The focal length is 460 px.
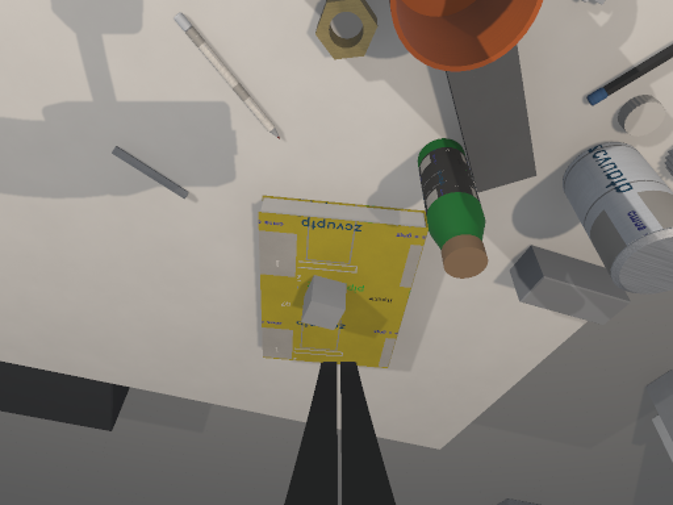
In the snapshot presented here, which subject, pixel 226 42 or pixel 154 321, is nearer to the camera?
pixel 226 42

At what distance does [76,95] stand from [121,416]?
2341 mm

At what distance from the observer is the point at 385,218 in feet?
1.466

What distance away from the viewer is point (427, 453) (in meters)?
2.489

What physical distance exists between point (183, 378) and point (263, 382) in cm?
11.9

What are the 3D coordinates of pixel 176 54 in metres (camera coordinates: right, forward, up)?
(-0.125, 0.364, 0.155)

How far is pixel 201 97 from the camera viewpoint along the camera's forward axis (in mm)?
388

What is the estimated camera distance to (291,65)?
0.367 metres

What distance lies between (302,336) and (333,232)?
0.169 meters

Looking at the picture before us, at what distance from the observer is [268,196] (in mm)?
453

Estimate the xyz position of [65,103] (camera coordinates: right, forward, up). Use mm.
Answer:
(-231, 396, 127)

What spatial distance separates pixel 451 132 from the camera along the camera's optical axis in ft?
1.313

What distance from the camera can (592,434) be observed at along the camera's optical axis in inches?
89.82

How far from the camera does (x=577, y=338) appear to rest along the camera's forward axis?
177.6 centimetres

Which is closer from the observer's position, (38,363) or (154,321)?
(154,321)

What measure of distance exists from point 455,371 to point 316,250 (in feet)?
1.014
